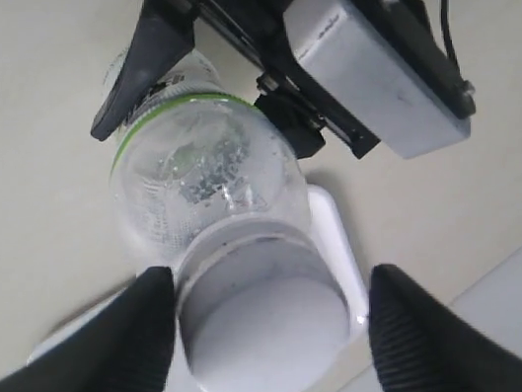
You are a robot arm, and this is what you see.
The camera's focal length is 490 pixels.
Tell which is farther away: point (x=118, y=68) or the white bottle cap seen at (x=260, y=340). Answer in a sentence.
Of point (x=118, y=68) and the white bottle cap seen at (x=260, y=340), the more remote from the camera is point (x=118, y=68).
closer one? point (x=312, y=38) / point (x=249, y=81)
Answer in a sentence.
In this photo, of point (x=312, y=38) and point (x=249, y=81), the one closer to the camera is point (x=312, y=38).
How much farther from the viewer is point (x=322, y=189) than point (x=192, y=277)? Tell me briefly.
Depth-wise, point (x=322, y=189) exceeds point (x=192, y=277) by 27.8 cm.
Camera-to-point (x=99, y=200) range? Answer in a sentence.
From the viewpoint of this photo, point (x=99, y=200) is 33.0 cm away.
